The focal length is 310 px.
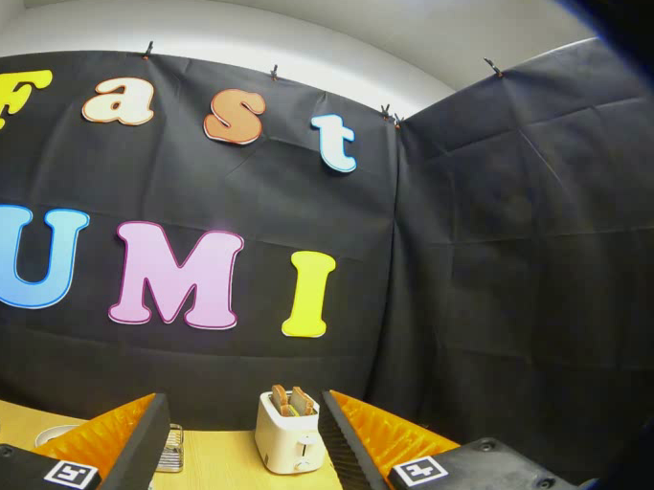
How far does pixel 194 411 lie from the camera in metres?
0.683

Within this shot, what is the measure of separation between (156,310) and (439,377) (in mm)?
868

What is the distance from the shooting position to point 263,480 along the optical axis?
0.453 m

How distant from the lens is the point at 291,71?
3.993 feet

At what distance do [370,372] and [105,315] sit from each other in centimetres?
88.1

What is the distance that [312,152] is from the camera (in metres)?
1.068

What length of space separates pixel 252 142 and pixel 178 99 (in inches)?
12.11

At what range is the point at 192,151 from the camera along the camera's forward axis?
2.739 ft

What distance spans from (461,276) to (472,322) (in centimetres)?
17.3

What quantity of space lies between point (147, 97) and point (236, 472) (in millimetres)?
1234

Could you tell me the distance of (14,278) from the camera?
489 mm

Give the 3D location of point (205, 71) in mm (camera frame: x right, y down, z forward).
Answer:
(-395, -757, 938)

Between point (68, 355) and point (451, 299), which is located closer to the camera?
point (68, 355)

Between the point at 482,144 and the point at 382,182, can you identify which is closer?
the point at 482,144

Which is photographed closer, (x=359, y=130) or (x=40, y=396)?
(x=40, y=396)

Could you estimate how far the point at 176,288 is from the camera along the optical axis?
724mm

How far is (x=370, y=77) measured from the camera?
163.9 centimetres

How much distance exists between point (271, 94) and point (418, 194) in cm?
70.0

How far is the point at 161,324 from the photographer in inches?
27.05

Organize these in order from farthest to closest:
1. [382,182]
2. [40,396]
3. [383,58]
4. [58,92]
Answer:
[383,58] > [382,182] > [58,92] > [40,396]

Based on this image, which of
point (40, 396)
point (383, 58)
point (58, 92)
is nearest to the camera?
point (40, 396)

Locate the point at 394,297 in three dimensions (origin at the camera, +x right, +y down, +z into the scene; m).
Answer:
(0.249, 0.206, 1.095)

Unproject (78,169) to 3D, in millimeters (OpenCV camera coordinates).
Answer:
(-655, -259, 636)
